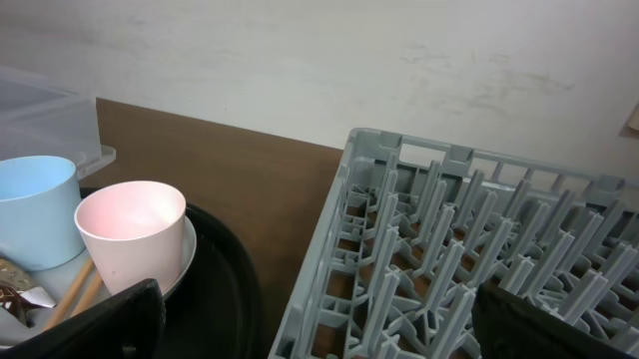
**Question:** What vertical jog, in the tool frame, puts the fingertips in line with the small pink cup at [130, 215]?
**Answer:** down: 74 millimeters

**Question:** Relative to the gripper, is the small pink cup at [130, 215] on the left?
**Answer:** yep

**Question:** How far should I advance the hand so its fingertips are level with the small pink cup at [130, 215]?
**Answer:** 167 millimeters

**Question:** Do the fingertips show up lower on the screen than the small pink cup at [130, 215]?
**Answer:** yep

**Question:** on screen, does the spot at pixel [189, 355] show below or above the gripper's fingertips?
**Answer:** below

